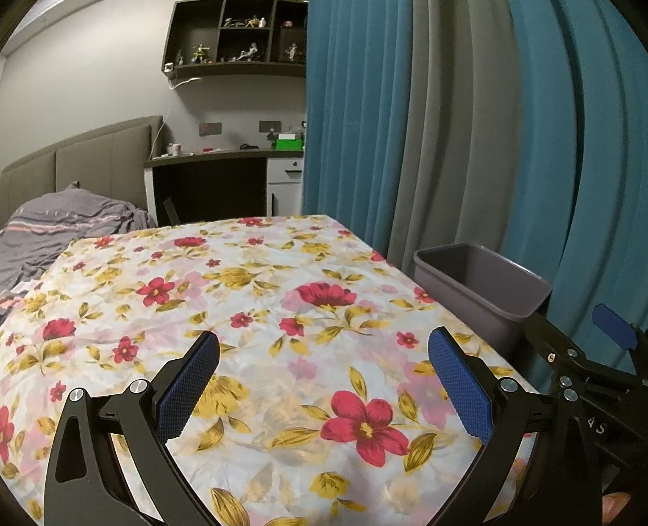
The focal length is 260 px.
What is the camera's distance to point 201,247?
50.6 cm

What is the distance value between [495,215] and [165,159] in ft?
4.878

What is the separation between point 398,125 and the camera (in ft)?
1.957

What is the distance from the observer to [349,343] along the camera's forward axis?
29.1cm

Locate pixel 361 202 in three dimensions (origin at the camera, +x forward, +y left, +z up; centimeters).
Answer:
(87.7, -13.0, 21.3)

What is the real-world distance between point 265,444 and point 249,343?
12.9 centimetres

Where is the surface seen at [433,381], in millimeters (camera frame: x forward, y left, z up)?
(238, -118, -128)

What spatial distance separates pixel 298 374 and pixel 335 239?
1.257 feet

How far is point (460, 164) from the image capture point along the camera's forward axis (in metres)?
0.512

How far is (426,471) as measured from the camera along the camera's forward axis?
0.146 meters

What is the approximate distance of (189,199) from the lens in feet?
5.057

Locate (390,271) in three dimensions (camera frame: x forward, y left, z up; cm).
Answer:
(46.6, -12.3, -1.5)

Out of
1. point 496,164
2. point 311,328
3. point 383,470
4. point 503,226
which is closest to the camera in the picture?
point 383,470

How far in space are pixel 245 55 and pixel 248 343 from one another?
6.174ft

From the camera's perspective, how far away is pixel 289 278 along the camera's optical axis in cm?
41.9

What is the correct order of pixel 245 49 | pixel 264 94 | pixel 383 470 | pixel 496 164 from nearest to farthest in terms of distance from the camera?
pixel 383 470 < pixel 496 164 < pixel 245 49 < pixel 264 94

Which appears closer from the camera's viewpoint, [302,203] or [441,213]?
[441,213]

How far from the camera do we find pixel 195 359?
81 mm

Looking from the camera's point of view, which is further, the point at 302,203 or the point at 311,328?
the point at 302,203

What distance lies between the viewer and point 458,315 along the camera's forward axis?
0.352 m

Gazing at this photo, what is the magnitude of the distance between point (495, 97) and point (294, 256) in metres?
0.557

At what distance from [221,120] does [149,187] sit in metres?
0.817

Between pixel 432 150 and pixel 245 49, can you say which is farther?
pixel 245 49
